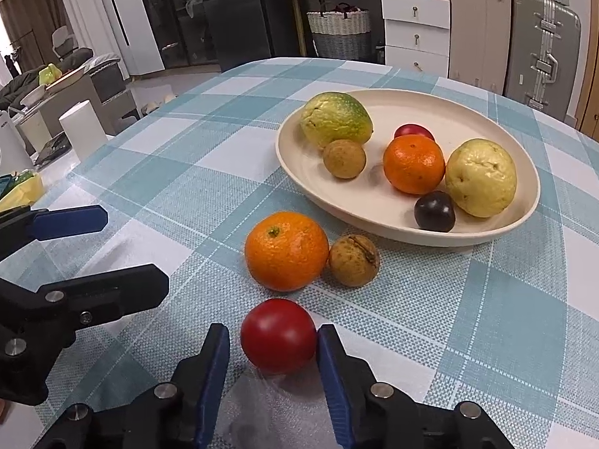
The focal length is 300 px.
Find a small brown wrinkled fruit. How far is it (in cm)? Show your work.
Location: (354, 260)
Endpoints: (348, 287), (359, 235)
Apparent size = sqrt((359 - 348)^2 + (287 - 235)^2) = 53 px
True size ≈ 2.7 cm
Distance = focal length * true size / apparent size = 300 * 2.7 / 53 = 15.3 cm
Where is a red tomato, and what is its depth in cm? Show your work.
Location: (279, 334)
Endpoints: (255, 306), (302, 368)
Apparent size = sqrt((302 - 255)^2 + (368 - 306)^2) = 78 px
True size ≈ 3.2 cm
Distance = focal length * true size / apparent size = 300 * 3.2 / 78 = 12.3 cm
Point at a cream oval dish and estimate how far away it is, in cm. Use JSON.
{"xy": [455, 122], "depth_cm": 23.1}
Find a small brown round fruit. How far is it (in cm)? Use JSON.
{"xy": [344, 159], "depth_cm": 19.3}
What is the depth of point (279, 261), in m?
0.141
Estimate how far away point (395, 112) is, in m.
0.258
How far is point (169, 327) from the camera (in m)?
0.162
